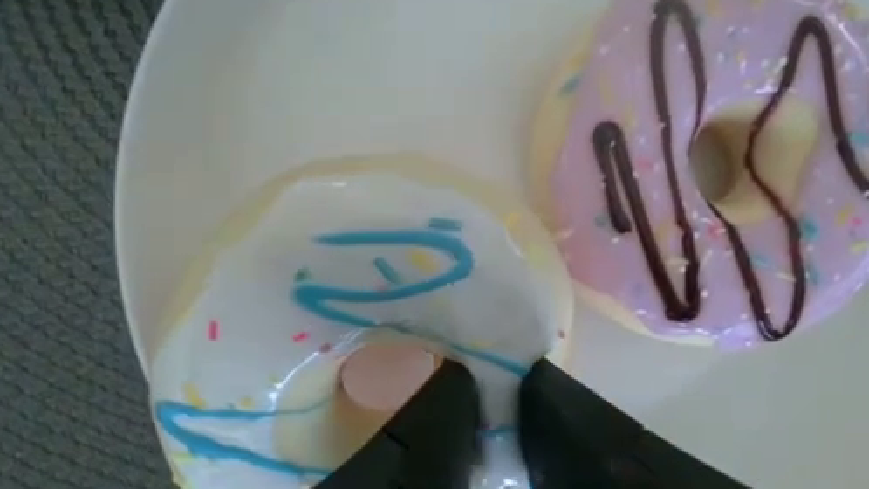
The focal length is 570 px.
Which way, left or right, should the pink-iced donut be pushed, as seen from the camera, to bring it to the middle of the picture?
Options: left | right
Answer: left
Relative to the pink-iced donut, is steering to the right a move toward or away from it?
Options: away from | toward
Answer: toward
